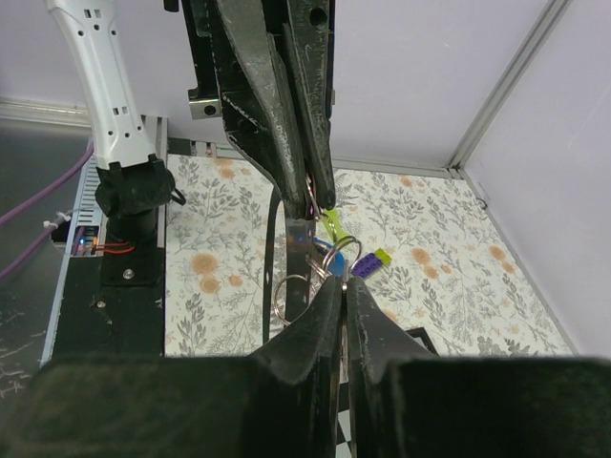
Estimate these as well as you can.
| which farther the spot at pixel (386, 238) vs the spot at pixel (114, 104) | the spot at pixel (386, 238) |
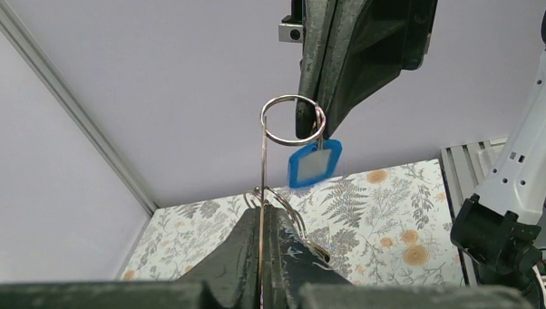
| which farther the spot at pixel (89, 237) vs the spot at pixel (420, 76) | the spot at pixel (89, 237) |
